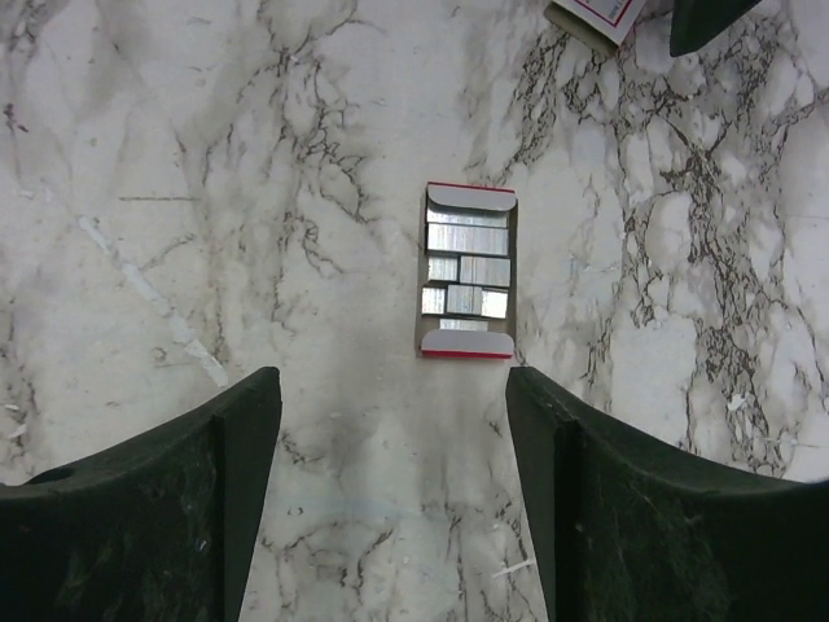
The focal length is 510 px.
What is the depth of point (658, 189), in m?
0.239
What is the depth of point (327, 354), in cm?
21.1
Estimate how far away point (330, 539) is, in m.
0.202
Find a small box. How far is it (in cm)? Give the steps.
Pixel: (468, 264)
Opposite edges: (465, 356), (470, 186)
Apparent size = sqrt((470 - 465)^2 + (356 - 186)^2) = 170 px
Actual size: about 7.3 cm
Distance from the camera = focal length * actual size / apparent size = 510 * 7.3 / 170 = 21.9 cm
